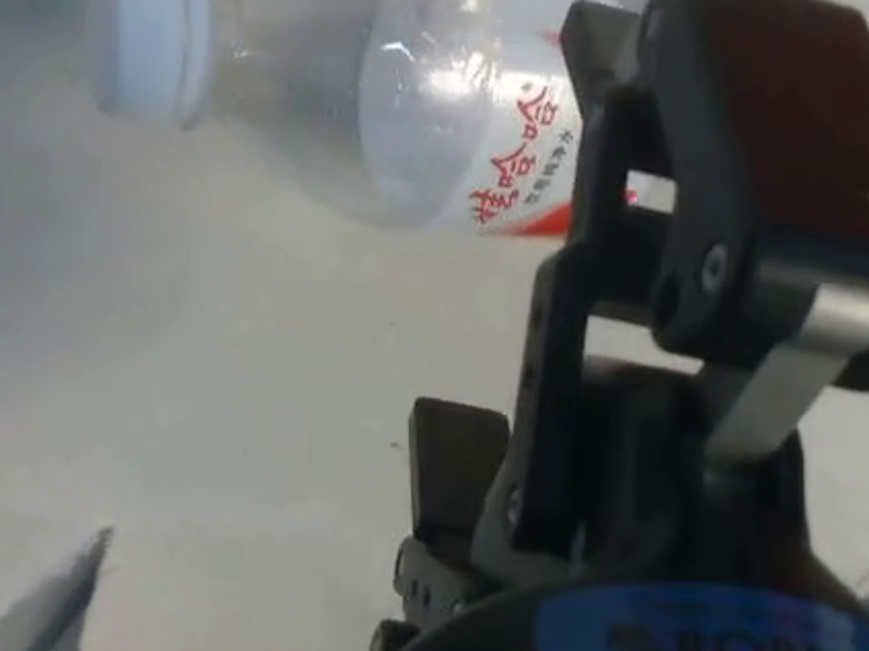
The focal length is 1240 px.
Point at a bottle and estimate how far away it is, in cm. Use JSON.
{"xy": [385, 52], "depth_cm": 25.3}
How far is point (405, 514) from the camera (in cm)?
47.1
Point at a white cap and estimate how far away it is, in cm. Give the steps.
Location: (153, 7)
Endpoints: (91, 41), (212, 41)
Size in pixels = 212 − 91 = 121 px
Actual size ≈ 2.5 cm
Depth = focal length × actual size / size in pixels = 1240 × 2.5 / 121 = 25.6 cm
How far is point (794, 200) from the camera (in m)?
0.136
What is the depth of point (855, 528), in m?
0.601
